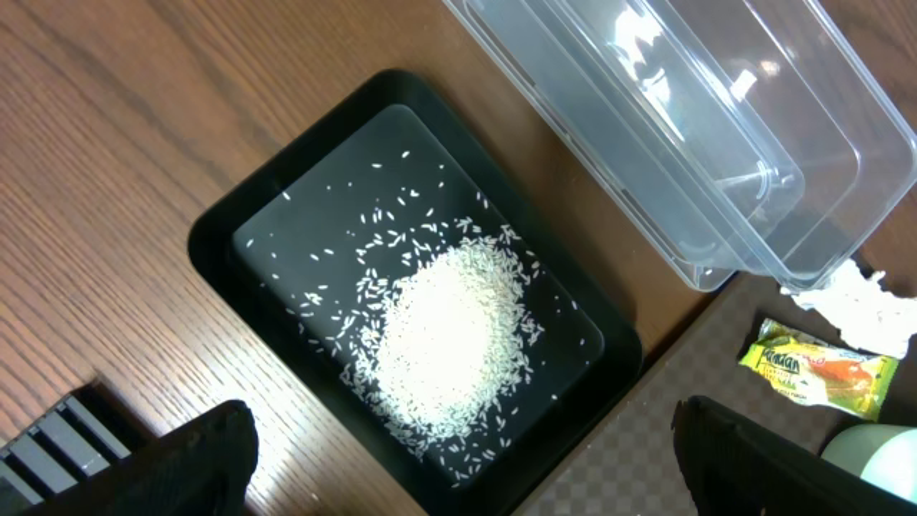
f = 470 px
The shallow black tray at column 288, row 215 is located 26.7 centimeters from the end effector's fingertips.
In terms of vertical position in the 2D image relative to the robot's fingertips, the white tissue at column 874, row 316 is further up.
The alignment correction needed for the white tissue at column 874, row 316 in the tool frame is 34.4 centimeters right and 13.9 centimeters down.
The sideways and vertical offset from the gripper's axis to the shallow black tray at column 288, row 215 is 12.1 centimeters left and 4.4 centimeters down.
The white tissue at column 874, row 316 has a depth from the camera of 38.3 centimeters.
